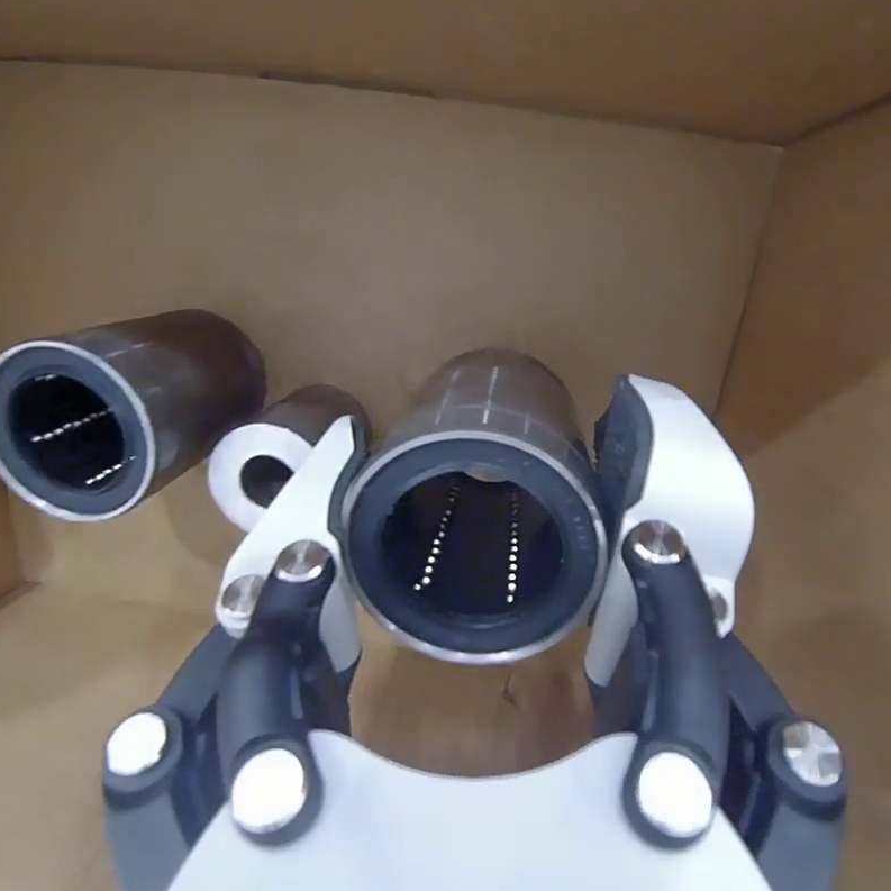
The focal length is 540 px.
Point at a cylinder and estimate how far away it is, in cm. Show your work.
Location: (88, 421)
Endpoints: (104, 325), (143, 499)
Size in the image = sqrt((143 - 104)^2 + (499 - 325)^2) = 178 px
Real size ≈ 5.0 cm
Distance from the camera = focal length * real size / size in the image = 540 * 5.0 / 178 = 15.2 cm
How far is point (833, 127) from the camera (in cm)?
13.7
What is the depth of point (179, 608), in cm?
23.6
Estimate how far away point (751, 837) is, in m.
0.062
